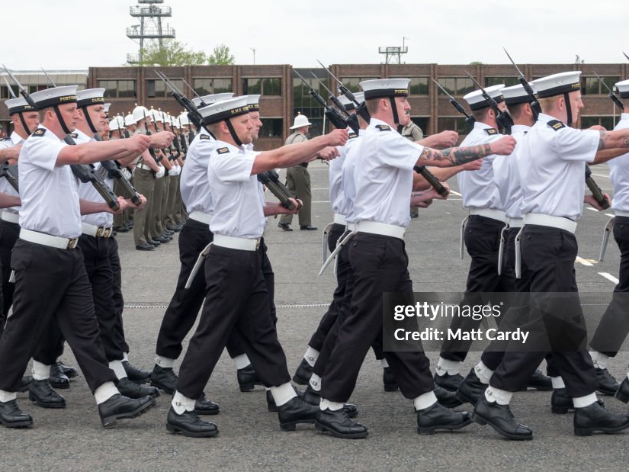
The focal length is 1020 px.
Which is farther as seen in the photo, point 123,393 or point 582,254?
point 582,254

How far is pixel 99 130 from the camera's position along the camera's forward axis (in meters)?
8.24

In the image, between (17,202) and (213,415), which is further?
(17,202)

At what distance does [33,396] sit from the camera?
23.8 feet

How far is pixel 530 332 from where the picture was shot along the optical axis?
20.9ft

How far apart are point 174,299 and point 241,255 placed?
152cm

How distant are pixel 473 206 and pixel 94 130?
10.2ft

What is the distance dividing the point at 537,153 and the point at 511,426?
5.62ft

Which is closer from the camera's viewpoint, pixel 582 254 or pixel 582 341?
pixel 582 341

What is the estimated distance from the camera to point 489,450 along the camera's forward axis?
6.02m

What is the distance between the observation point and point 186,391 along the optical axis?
6.42 metres

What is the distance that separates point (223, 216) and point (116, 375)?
5.40 ft

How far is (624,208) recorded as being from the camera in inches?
309

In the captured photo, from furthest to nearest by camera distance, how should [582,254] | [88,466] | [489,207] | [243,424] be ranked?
[582,254], [489,207], [243,424], [88,466]

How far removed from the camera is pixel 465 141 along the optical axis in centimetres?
837

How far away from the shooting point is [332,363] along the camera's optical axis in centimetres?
646

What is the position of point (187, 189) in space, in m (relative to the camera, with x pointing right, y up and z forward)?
(-1.04, 0.38, 8.32)

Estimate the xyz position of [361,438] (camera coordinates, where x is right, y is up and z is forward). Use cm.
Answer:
(29, -125, 632)

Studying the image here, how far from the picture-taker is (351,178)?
762 cm

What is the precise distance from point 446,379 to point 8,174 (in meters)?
3.87

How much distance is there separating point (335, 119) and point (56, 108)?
1.92 meters

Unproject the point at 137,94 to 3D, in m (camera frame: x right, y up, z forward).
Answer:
(-13.75, 10.96, 79.41)

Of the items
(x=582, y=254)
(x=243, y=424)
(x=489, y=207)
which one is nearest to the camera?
(x=243, y=424)
